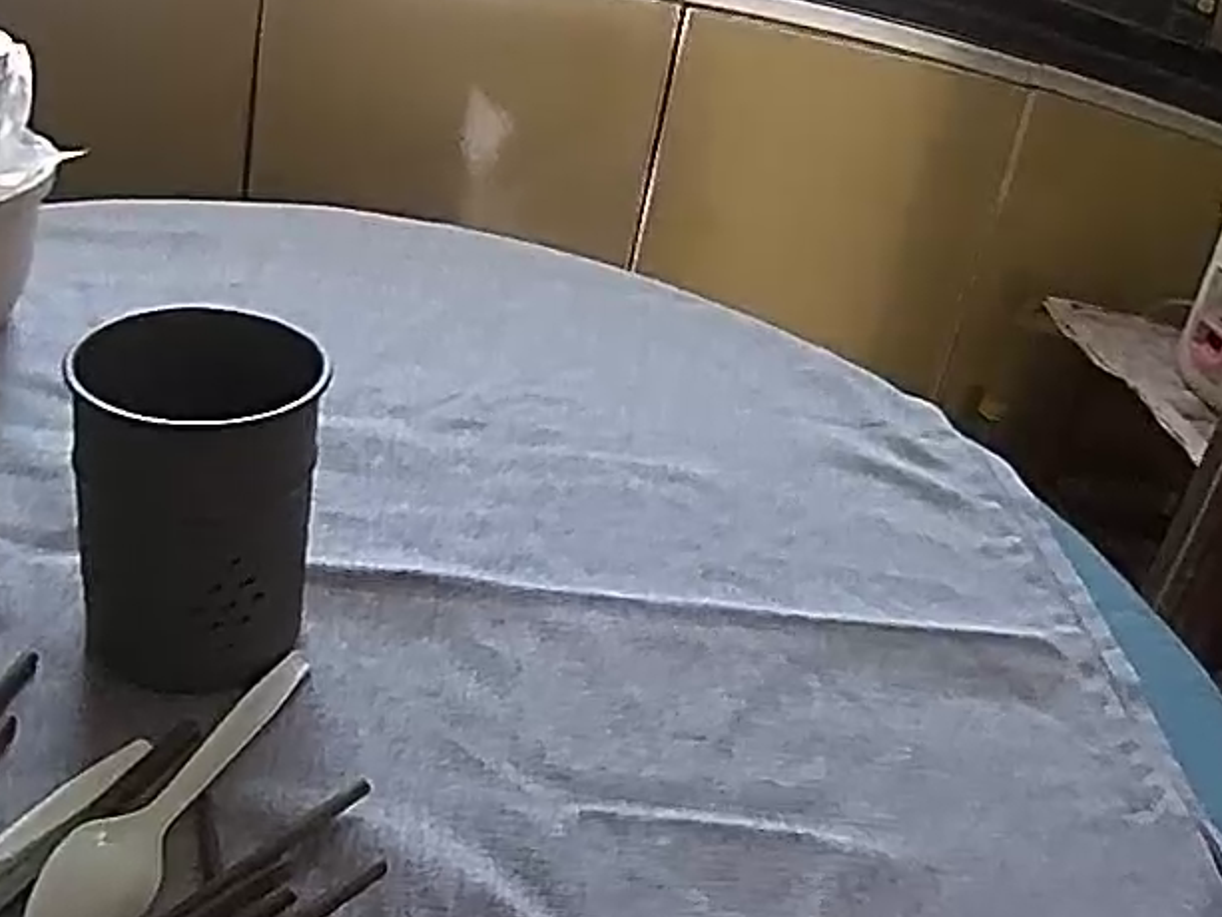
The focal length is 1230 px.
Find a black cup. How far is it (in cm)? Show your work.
Pixel: (228, 607)
Endpoints: (196, 307), (196, 690)
Size in pixels = 690 - 307 = 383 px
Actual size ≈ 12.5 cm
Distance from the camera = focal length × actual size / size in pixels = 1230 × 12.5 / 383 = 40.1 cm
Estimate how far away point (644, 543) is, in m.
0.501
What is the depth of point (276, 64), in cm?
113.4
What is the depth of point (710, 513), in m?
0.528
